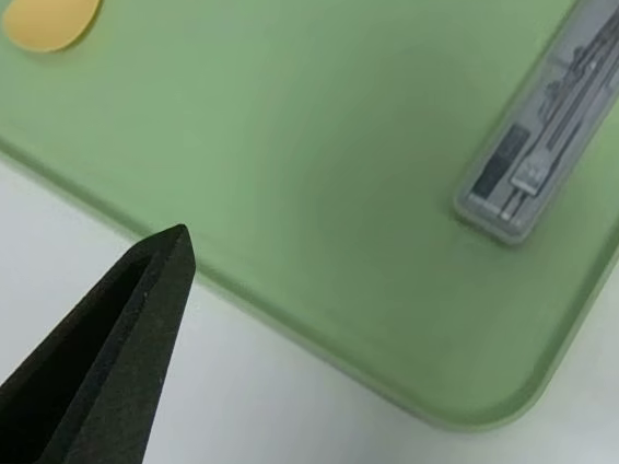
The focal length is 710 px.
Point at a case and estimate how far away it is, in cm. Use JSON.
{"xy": [564, 108], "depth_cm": 30.7}
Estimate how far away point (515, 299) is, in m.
0.306
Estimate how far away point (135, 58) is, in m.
0.343
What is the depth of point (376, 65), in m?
0.330
